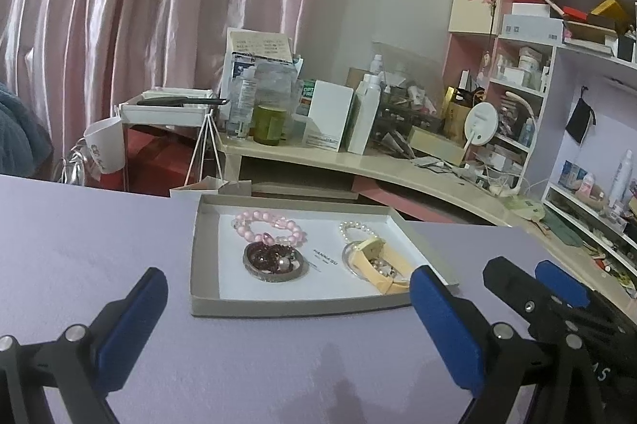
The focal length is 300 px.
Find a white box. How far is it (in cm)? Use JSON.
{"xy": [332, 100], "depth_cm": 78.4}
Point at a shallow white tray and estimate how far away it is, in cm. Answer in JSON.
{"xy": [222, 288], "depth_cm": 27.5}
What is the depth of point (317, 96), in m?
0.784
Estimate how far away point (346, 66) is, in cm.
107.3
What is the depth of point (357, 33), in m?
1.020
